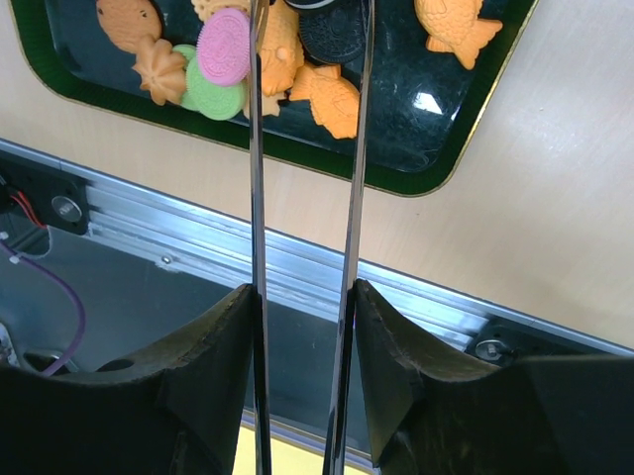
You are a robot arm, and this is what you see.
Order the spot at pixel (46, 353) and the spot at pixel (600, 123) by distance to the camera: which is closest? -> spot at pixel (600, 123)
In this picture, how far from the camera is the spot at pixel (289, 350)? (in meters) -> 0.459
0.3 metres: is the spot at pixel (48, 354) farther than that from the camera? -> yes
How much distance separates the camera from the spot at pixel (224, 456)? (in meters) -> 0.090
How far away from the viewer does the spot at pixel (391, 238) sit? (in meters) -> 0.335
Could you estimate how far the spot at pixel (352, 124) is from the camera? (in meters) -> 0.257
